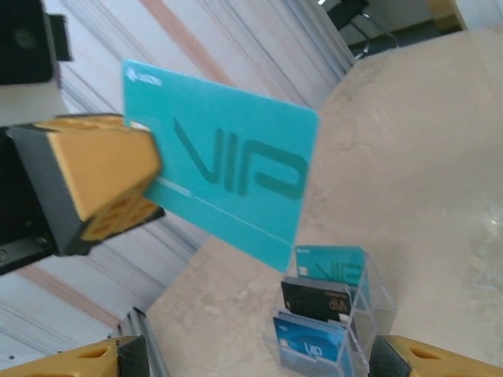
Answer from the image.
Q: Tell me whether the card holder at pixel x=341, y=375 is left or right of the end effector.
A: Right.
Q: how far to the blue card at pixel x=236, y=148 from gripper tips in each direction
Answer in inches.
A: Left 0.3 in, up 1.6 in, forward 1.8 in.
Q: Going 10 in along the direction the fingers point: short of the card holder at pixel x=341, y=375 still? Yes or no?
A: No.
